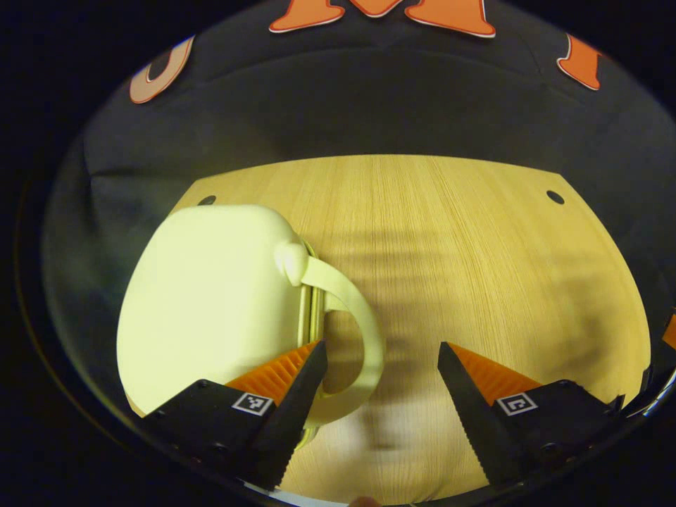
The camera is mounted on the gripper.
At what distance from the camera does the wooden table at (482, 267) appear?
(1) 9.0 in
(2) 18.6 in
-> 1
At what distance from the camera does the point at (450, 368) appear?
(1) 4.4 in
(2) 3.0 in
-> 1
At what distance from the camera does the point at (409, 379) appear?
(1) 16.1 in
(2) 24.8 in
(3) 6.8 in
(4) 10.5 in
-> 3
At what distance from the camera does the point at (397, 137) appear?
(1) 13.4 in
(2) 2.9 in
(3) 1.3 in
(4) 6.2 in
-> 1
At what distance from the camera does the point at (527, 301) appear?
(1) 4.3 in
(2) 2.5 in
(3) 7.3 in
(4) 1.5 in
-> 3
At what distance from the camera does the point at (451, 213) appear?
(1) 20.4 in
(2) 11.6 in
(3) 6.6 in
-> 2
